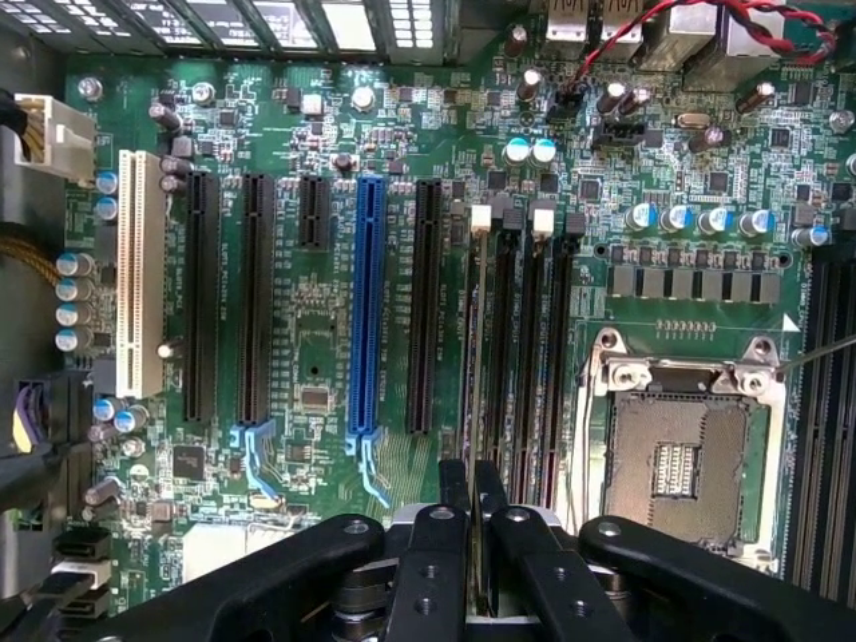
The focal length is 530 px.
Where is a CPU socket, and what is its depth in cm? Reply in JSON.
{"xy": [685, 458], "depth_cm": 19.3}
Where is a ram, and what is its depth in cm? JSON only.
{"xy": [476, 347], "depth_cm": 18.8}
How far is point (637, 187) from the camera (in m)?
0.189
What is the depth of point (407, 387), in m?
0.193
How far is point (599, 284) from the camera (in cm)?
19.1
